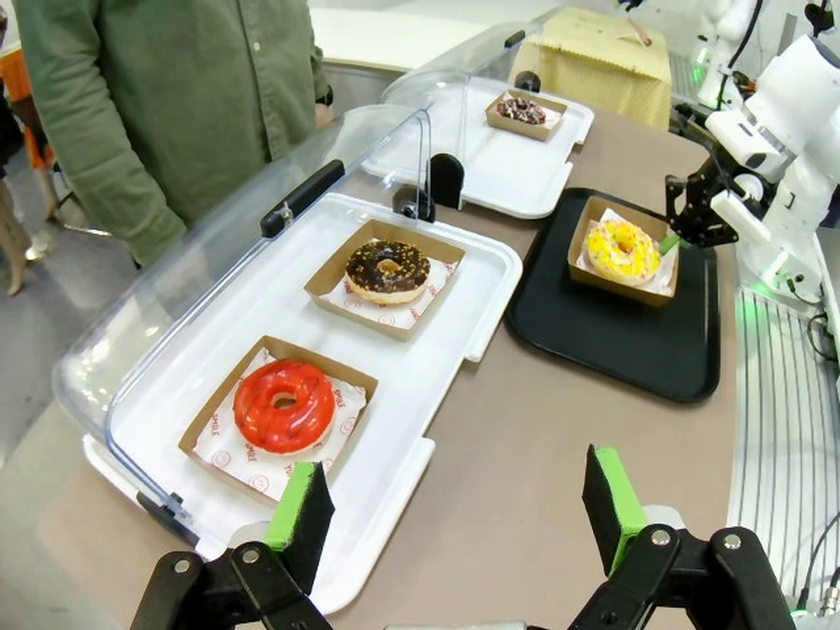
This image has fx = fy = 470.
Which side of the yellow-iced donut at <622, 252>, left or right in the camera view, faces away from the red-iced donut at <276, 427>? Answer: Right.
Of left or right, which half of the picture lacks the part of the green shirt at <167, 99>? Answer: Right.
